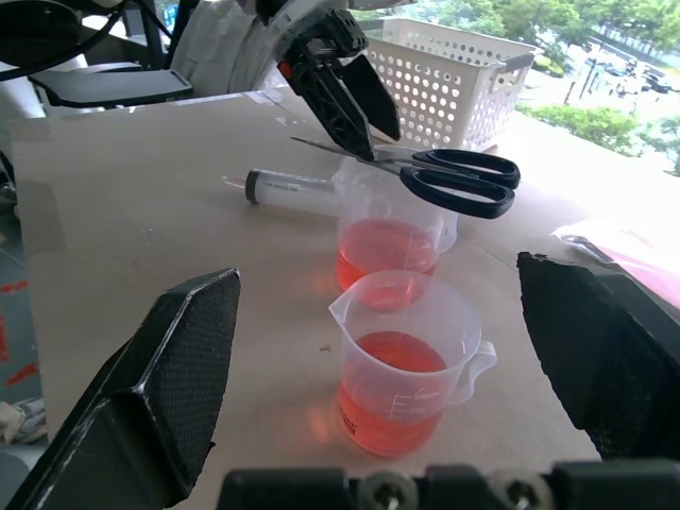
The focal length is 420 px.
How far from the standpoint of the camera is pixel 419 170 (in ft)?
0.886

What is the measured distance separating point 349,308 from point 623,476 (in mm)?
197

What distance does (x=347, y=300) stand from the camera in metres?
0.244

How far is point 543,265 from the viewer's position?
0.090m

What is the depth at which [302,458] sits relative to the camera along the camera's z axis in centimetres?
24.8

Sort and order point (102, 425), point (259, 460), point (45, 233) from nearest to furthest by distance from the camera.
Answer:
point (102, 425), point (259, 460), point (45, 233)

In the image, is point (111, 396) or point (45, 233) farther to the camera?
point (45, 233)

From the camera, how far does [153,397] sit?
6.0 cm

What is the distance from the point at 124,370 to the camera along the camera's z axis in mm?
61

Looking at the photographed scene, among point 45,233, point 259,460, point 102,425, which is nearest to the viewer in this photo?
point 102,425

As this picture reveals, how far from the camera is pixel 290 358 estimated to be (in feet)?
1.012

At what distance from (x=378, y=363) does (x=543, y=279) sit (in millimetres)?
127

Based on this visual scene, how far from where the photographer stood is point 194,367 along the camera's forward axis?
0.240 feet

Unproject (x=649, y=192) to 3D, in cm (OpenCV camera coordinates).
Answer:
(42.8, -8.9, 56.4)

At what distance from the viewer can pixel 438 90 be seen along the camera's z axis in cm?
50.7

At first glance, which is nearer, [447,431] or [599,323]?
[599,323]

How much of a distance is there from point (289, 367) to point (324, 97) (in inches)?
7.41

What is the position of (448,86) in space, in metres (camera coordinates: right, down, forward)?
(0.134, -0.202, 0.492)

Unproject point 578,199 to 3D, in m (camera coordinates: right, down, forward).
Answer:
(0.315, -0.076, 0.538)

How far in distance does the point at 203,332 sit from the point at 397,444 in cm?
20.1

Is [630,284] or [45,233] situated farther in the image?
[45,233]

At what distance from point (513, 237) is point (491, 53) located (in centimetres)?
30.2

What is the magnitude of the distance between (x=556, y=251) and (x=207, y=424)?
1.440 feet
